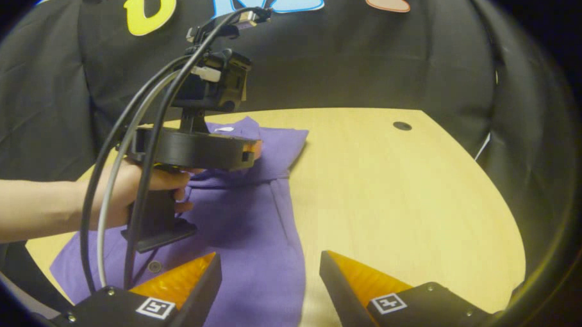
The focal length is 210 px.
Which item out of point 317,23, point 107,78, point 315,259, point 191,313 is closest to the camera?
point 191,313

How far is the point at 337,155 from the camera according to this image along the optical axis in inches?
15.44

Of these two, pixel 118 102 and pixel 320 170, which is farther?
pixel 118 102

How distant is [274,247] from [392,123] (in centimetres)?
45.6

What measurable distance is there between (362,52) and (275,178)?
19.07 inches

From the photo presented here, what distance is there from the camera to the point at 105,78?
1.824 ft

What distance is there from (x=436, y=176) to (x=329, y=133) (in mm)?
262

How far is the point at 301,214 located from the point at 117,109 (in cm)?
97.2

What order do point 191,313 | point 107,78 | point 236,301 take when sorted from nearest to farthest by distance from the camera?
point 191,313 → point 236,301 → point 107,78

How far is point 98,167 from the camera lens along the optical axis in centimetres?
8.8

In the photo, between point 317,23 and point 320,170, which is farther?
point 317,23

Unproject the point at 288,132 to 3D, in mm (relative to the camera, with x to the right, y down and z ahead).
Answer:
(-5, -70, 409)

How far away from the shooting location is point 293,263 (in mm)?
202

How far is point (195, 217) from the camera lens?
0.891 feet

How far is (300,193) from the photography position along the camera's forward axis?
0.312 m

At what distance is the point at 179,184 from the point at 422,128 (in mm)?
551

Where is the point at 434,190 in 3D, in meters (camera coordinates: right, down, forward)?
(0.239, 0.047, 0.277)

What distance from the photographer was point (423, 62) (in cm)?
47.5

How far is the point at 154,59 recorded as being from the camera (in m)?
0.530

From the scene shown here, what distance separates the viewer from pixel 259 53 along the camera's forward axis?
0.518 metres

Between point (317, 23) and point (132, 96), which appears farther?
point (132, 96)

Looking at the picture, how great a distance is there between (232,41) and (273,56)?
137mm

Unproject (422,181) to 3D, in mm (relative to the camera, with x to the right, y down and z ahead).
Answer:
(225, 32, 300)
